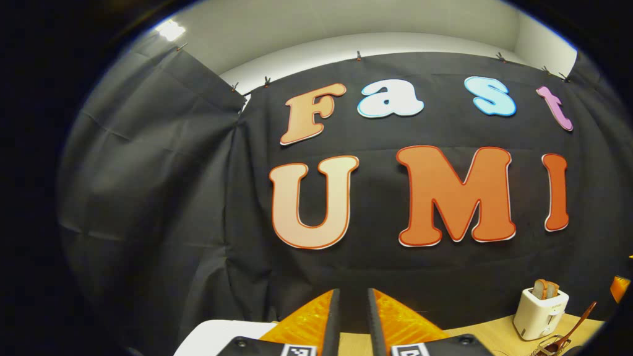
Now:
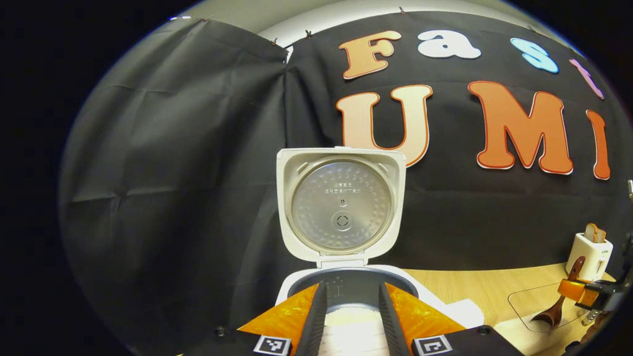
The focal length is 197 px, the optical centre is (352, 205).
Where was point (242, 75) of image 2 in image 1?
[193, 129]
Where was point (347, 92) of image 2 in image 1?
[280, 161]
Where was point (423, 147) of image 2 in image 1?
[343, 228]
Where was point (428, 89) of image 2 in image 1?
[355, 161]
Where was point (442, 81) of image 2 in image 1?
[373, 148]
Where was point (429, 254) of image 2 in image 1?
[356, 326]
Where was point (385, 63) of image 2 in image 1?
[321, 127]
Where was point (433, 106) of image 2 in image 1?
[357, 181]
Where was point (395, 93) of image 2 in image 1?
[322, 165]
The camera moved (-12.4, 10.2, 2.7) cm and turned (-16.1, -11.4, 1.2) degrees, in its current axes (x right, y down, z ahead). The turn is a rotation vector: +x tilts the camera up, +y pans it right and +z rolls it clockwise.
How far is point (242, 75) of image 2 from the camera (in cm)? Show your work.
Match in image 1: (193, 129)
Lens distortion: too large to triangulate
Depth ≈ 59.7 cm
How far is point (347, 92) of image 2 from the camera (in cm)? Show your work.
Match in image 1: (280, 161)
Lens distortion: too large to triangulate
Depth ≈ 65.8 cm
